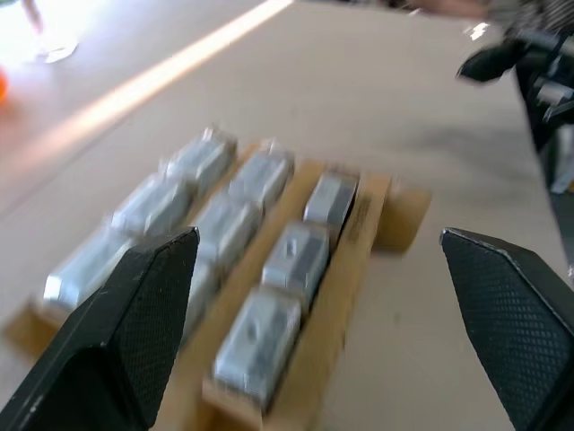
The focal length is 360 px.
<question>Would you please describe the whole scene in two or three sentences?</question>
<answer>Several shiny grey items sit in rows in a brown cardboard holder on a light-coloured tabletop. Two dark, textured gripper fingers reach in from the lower corners, and a bright streak of light crosses the table behind. Some dark equipment is visible at the upper right, and the image is quite blurred.</answer>
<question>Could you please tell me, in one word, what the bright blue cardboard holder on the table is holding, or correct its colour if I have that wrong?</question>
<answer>Brown</answer>
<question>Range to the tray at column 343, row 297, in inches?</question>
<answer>6.2 in</answer>
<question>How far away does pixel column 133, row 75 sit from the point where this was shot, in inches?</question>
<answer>15.7 in</answer>
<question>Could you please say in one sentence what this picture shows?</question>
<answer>A blurry view past two dark gripper fingers shows a cardboard holder with rows of silvery-grey, block-like items on a pale table.</answer>
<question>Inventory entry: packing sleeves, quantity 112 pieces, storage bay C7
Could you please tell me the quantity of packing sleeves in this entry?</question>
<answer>112 pieces</answer>
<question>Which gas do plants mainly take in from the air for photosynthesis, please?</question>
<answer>Carbon dioxide</answer>
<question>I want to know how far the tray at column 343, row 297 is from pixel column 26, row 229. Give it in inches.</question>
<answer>8.6 in</answer>
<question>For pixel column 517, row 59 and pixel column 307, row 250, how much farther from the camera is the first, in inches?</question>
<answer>4.3 in</answer>
